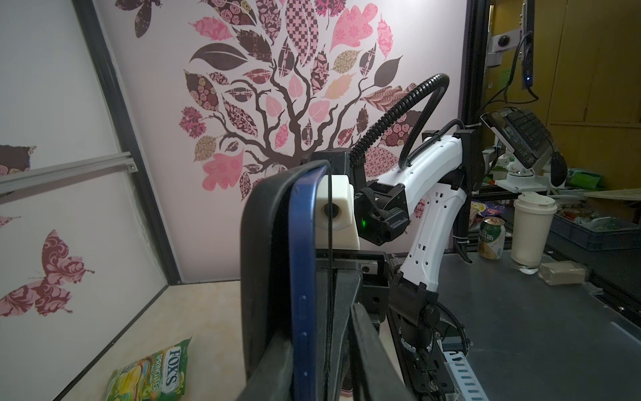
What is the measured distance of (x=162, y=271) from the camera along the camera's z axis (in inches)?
32.01

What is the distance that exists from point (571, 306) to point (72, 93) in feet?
4.320

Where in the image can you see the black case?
(264, 243)

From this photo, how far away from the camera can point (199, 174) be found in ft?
2.412

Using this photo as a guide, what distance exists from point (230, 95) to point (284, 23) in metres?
0.238

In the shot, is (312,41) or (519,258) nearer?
(312,41)

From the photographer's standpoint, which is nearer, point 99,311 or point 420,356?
point 420,356

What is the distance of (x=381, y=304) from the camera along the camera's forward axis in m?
0.192

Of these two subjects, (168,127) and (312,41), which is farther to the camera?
(168,127)

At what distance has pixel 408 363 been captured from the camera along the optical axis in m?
0.441

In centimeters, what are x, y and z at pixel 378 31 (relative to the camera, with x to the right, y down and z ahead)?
(14.7, -40.2, 60.4)

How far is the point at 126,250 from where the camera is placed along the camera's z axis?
2.279 feet

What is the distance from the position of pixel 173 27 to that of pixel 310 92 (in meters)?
0.416

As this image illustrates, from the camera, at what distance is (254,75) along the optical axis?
64.6 centimetres

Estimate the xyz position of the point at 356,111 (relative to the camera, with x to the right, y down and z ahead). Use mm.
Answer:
(97, -221, 662)

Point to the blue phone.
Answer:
(303, 260)

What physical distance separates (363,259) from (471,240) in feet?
2.471

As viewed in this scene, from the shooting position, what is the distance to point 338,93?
65.0cm

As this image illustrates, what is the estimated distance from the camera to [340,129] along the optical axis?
2.224 feet
